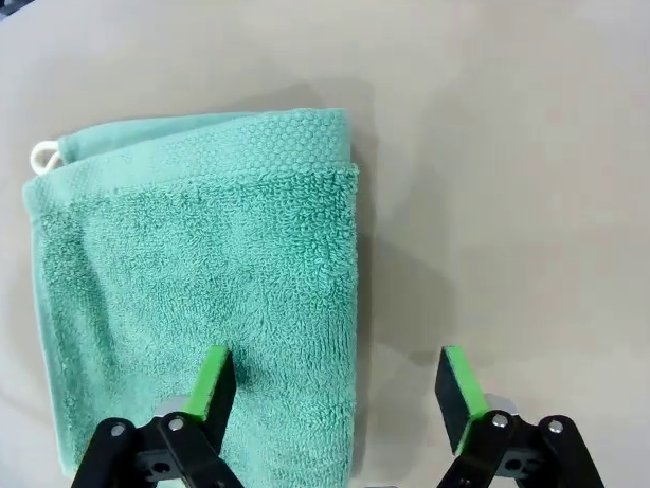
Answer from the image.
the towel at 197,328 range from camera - 14 centimetres
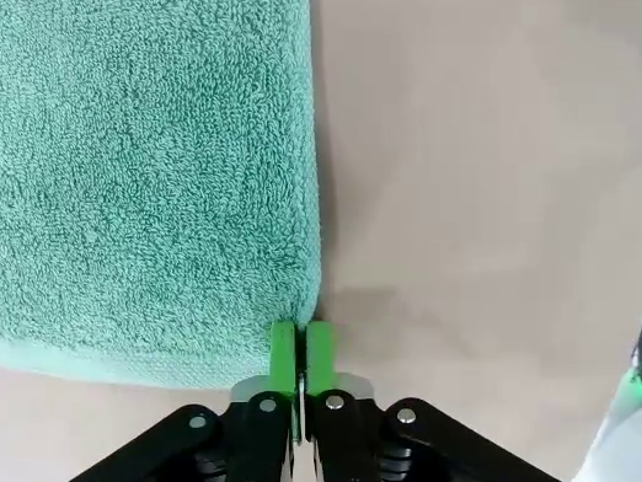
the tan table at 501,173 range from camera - 13 centimetres
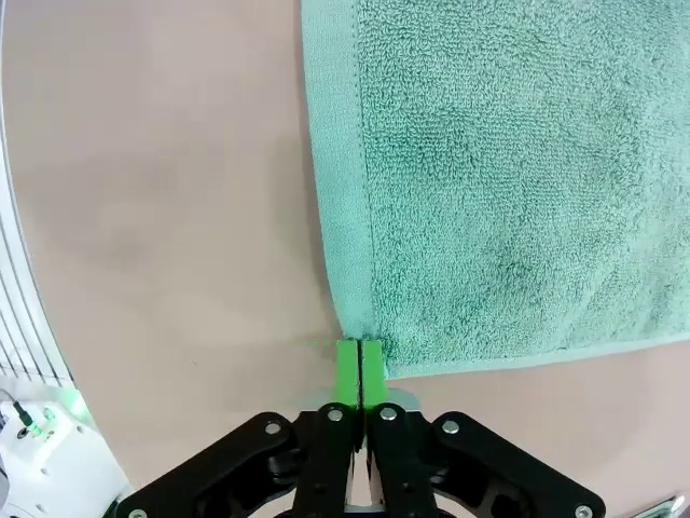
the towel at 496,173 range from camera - 13 centimetres
